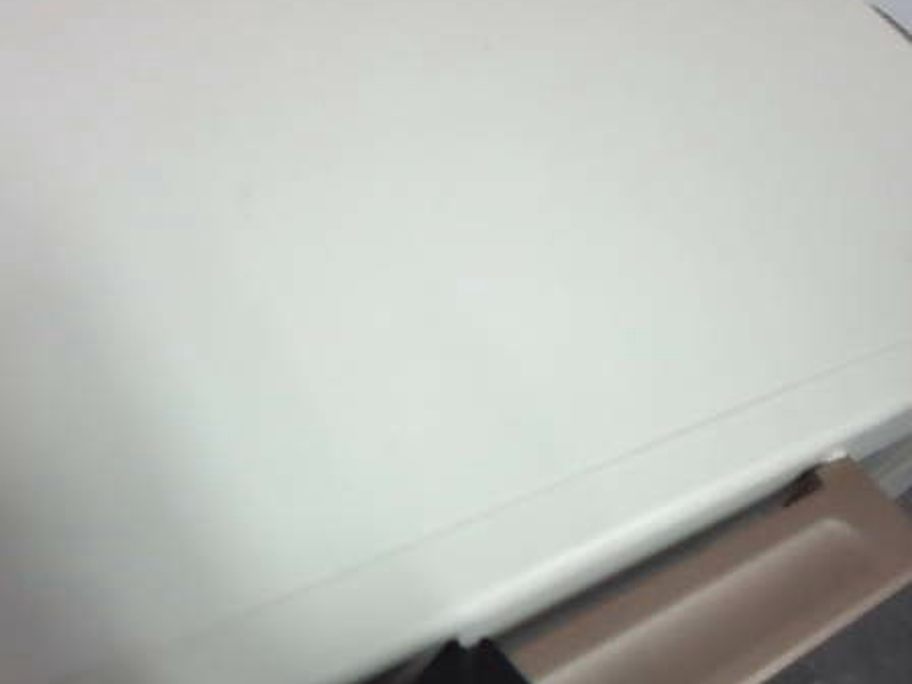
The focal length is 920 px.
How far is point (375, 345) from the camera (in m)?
0.14
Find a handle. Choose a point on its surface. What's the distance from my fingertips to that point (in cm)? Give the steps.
Where the fingertips would meet: at (479, 665), depth ≈ 12.3 cm
Handle: at (721, 623), depth ≈ 15.1 cm
Ahead = object depth − fingertip depth = 15.1 − 12.3 = 2.8 cm
Right of the fingertips ≈ 4.0 cm
Down from the fingertips ≈ 0.0 cm
Straight-line distance = √(ahead² + right² + down²) = √(2.8² + 4.0² + 0.0²) = 4.9 cm
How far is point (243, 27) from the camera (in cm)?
17.0
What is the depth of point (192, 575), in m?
0.11
